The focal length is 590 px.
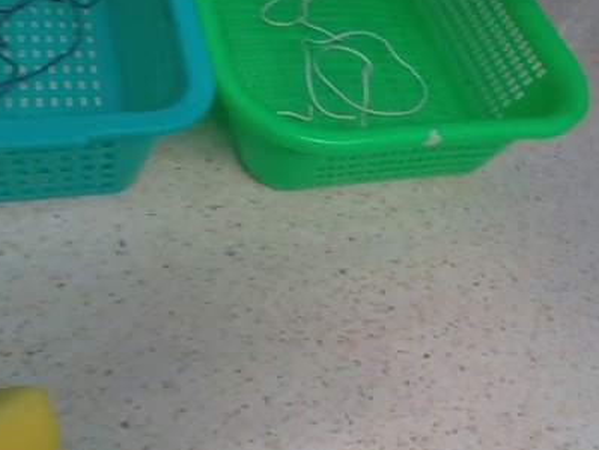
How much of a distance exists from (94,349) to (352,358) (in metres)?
0.143

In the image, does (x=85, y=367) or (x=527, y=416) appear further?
(x=527, y=416)

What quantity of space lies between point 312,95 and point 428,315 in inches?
7.45

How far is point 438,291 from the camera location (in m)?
0.387

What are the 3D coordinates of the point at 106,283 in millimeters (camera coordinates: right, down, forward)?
(-108, 33, 336)

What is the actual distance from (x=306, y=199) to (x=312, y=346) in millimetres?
105

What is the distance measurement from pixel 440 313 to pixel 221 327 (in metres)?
0.141

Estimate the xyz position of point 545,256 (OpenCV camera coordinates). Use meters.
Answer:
(0.183, 0.024, 0.426)

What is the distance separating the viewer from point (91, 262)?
34.1 cm

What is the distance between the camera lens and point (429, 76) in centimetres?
49.7

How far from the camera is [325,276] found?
373mm

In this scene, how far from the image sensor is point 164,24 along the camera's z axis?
32.8 cm

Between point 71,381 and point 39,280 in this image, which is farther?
point 39,280

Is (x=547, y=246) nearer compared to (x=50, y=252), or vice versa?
(x=50, y=252)

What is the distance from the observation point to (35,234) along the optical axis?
1.124ft

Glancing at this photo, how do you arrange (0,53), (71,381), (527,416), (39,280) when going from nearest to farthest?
1. (71,381)
2. (39,280)
3. (527,416)
4. (0,53)

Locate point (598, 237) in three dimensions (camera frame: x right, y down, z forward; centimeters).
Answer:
(23.7, 1.0, 45.0)

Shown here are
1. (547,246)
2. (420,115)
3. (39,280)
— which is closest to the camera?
(39,280)

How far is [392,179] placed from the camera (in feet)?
1.382

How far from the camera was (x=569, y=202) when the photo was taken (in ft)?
1.521

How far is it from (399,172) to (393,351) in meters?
0.122

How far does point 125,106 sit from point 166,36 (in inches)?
3.32

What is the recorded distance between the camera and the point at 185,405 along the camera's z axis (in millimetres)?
311
